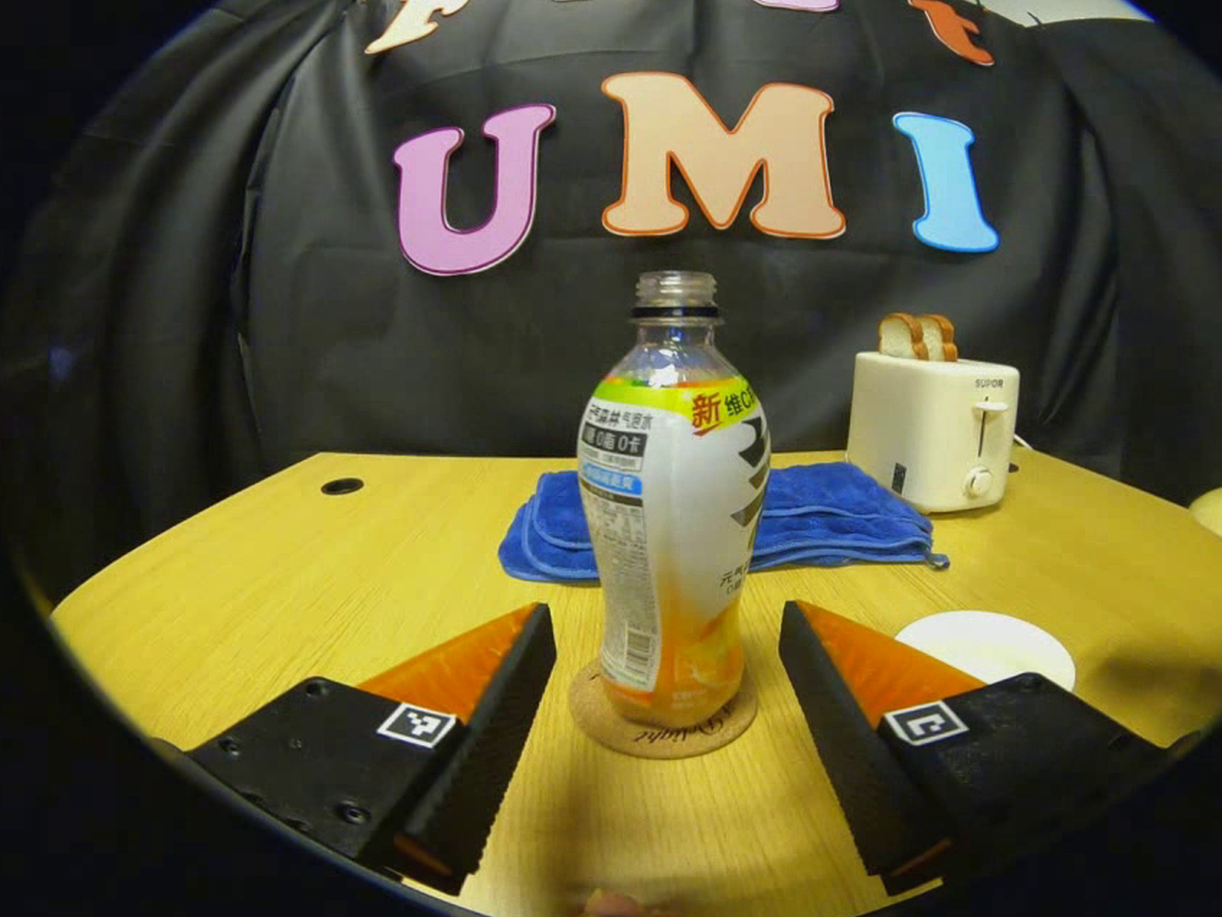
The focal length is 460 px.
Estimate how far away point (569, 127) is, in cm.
54.1
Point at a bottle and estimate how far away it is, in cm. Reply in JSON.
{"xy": [673, 459], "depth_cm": 11.4}
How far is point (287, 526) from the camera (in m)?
0.320
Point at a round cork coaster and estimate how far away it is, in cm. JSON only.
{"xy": [641, 740], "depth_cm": 14.5}
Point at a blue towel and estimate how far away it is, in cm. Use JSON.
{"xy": [833, 516], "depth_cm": 33.2}
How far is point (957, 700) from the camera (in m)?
0.064
